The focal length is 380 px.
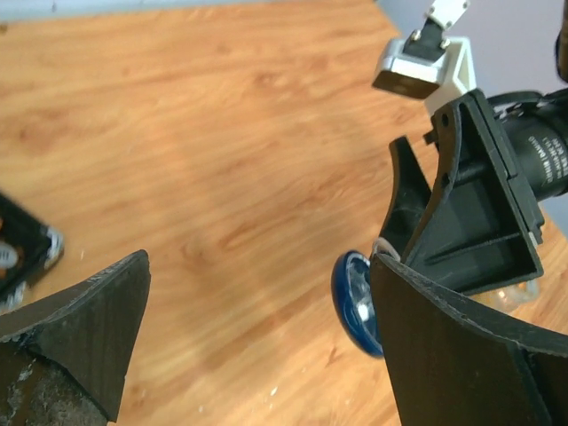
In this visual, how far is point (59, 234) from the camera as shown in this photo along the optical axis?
30.7 centimetres

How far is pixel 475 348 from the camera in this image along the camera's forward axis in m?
0.080

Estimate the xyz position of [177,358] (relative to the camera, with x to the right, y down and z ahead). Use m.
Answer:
(-0.096, 0.130, 0.336)

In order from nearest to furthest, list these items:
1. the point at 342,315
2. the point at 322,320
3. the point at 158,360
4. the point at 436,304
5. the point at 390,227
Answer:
the point at 436,304 < the point at 342,315 < the point at 390,227 < the point at 158,360 < the point at 322,320

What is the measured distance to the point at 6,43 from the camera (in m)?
0.406

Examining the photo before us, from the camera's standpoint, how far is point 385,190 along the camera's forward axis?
0.543 m

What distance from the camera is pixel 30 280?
0.291m

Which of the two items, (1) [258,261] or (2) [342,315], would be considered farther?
(1) [258,261]

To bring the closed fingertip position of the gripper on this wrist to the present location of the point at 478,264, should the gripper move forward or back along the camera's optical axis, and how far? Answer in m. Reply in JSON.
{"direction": "forward", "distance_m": 0.064}

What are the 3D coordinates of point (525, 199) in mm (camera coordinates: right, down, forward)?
(124, -7, 202)

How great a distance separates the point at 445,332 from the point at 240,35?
0.569 metres

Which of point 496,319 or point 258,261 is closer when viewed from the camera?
point 496,319

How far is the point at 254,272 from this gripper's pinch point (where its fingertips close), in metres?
0.261

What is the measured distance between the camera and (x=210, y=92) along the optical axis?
493 mm

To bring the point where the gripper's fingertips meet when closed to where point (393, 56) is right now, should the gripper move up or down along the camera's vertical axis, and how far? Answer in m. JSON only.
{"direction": "up", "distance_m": 0.120}

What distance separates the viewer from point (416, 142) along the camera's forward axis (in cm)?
62.2

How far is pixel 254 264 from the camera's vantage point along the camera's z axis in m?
0.409

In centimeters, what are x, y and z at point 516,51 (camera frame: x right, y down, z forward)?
(39.7, -27.7, 67.4)

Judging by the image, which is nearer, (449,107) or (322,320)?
(449,107)

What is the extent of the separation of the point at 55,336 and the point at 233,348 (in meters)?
0.302

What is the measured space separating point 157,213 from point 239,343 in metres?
0.154

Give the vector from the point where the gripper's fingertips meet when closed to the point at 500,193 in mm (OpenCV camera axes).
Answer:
(121, -29, 53)

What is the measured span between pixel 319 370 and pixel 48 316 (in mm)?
345

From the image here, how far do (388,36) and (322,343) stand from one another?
596mm

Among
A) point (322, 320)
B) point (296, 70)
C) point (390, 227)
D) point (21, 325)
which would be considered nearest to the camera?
point (21, 325)

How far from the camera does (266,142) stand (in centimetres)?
49.4

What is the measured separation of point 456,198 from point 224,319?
0.245m
